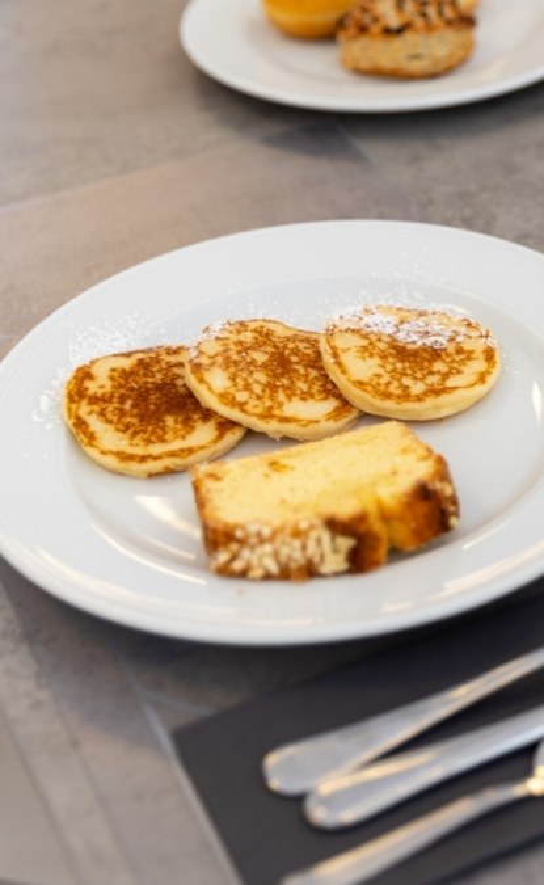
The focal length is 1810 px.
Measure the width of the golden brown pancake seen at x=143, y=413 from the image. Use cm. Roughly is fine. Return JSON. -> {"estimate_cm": 7}
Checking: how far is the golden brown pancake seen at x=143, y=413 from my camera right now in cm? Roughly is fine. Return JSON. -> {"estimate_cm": 72}
